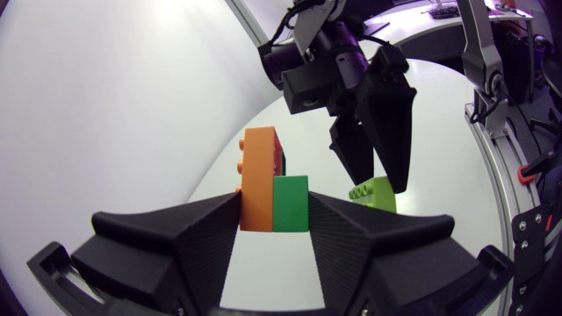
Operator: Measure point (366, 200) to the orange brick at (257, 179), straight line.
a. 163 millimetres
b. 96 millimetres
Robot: b
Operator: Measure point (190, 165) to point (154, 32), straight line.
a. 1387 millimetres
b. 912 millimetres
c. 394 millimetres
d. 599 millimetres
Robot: d
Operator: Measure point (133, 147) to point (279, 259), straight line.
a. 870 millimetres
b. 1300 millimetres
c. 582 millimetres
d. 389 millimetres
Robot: c
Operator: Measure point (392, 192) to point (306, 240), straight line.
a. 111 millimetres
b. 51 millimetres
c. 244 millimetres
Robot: c
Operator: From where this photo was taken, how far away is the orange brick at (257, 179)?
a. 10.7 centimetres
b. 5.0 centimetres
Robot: a
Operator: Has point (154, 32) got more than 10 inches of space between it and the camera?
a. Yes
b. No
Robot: a
